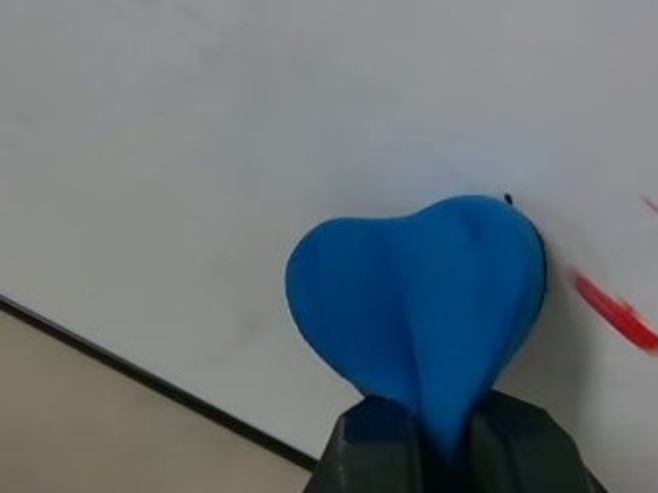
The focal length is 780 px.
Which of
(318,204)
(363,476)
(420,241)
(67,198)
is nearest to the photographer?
(363,476)

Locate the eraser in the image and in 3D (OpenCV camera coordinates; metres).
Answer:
(418, 302), at (0.011, 0.007, 0.096)

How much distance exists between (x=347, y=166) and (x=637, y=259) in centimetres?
4.2

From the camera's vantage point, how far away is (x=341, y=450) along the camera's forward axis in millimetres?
78

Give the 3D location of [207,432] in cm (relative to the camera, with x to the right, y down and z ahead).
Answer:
(-2.3, 3.6, 14.7)

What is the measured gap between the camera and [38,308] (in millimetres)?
168

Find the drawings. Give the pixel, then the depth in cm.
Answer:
[623, 314], 10.3 cm

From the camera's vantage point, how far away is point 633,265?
0.328 feet

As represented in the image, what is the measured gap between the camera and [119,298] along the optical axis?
15.2cm

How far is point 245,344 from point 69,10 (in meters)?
0.061

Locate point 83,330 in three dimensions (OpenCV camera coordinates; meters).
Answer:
(-0.052, 0.018, 0.164)

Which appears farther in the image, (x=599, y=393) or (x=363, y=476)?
(x=599, y=393)

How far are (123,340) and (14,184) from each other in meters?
0.036

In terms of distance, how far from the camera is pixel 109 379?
0.155m

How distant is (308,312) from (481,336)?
0.022m

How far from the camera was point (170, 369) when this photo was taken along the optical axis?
156 mm

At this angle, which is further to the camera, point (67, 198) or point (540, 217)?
point (67, 198)

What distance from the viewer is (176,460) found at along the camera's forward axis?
150mm

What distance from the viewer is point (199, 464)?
0.487 ft
